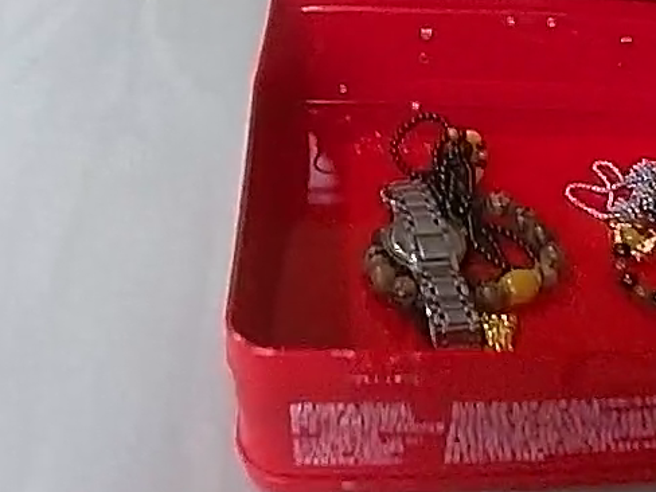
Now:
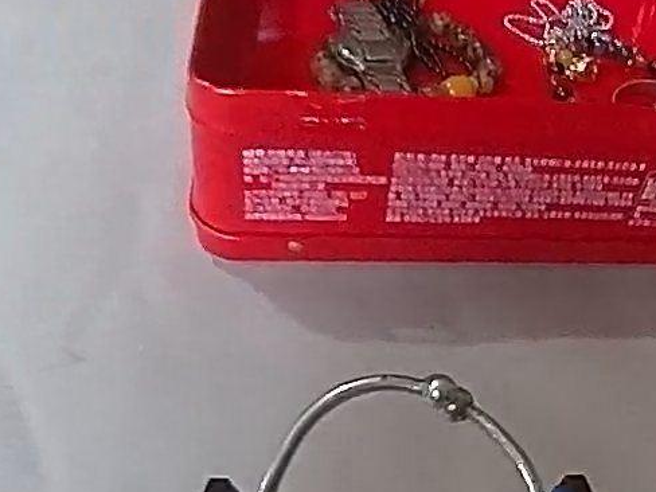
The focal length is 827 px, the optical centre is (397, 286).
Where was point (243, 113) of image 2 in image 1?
[287, 372]
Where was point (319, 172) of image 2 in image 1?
[371, 422]
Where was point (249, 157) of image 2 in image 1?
[296, 411]
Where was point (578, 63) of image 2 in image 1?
[645, 243]
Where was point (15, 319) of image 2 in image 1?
out of view
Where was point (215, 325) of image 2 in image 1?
out of view
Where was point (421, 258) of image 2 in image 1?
[483, 489]
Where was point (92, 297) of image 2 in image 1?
out of view
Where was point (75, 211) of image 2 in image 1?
[120, 437]
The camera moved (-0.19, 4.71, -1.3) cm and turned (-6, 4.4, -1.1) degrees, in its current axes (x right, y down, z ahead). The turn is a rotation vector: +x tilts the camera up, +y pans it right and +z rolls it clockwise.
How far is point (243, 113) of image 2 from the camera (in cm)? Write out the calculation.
In image 1: (287, 372)
Lens distortion: small
With the camera's turn undone = (287, 372) rotated by (6, -4.4, 1.1) degrees = (221, 283)
Shift in y = 283 - 113 = 170 px
Pixels from centre = 283 - 286 = -3 px
Depth = (focal length * move down - pixels from centre * move ahead) / shift = (827 * 4.71 - (-3) * (-1.3)) / 170 = (3895.17 - 3.9) / 170 = 3891.27 / 170 = 22.9 cm
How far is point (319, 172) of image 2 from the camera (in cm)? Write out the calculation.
In image 1: (371, 422)
Lens distortion: small
With the camera's turn undone = (371, 422) rotated by (6, -4.4, 1.1) degrees = (306, 334)
Shift in y = 334 - 172 = 162 px
Pixels from centre = 334 - 286 = 48 px
Depth = (focal length * move down - pixels from centre * move ahead) / shift = (827 * 4.71 - 48 * (-1.3)) / 162 = (3895.17 - (-62.4)) / 162 = 3957.57 / 162 = 24.4 cm
